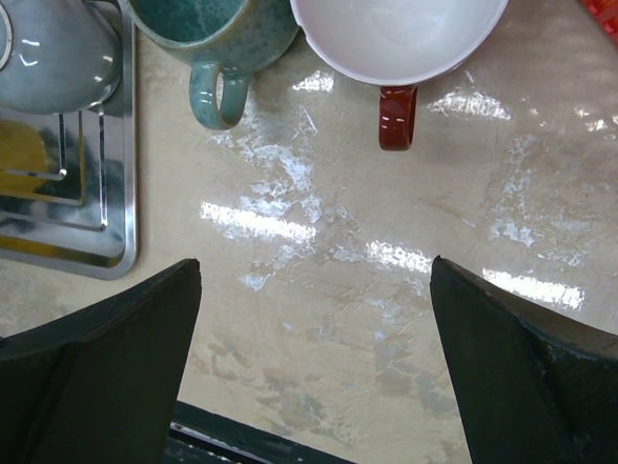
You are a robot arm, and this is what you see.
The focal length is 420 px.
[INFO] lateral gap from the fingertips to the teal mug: Left 73 mm
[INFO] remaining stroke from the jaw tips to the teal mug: 225 mm
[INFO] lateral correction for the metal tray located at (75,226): Left
